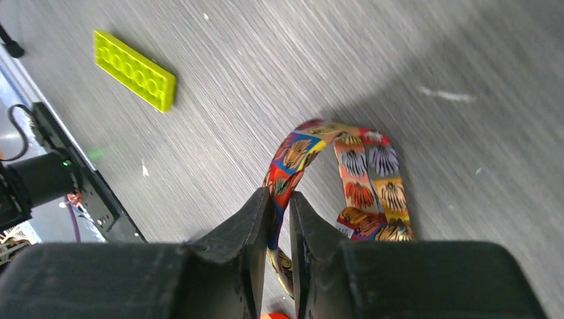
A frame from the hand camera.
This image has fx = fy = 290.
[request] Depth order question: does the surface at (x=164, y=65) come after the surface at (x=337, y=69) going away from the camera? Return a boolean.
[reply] true
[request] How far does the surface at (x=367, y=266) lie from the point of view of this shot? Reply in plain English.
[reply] The scene depth at the surface at (x=367, y=266) is 3.2 centimetres.
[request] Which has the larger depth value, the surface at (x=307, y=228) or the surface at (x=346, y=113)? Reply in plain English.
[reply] Depth comparison of the surface at (x=307, y=228) and the surface at (x=346, y=113): the farther is the surface at (x=346, y=113).
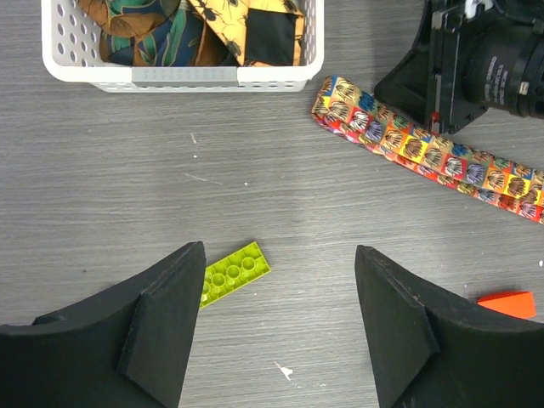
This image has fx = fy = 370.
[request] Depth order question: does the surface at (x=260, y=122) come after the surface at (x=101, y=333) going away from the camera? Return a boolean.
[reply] true
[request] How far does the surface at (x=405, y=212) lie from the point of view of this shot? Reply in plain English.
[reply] The scene depth at the surface at (x=405, y=212) is 35.9 centimetres.
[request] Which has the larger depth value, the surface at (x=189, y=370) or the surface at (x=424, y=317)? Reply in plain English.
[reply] Depth comparison of the surface at (x=189, y=370) and the surface at (x=424, y=317): the farther is the surface at (x=189, y=370).
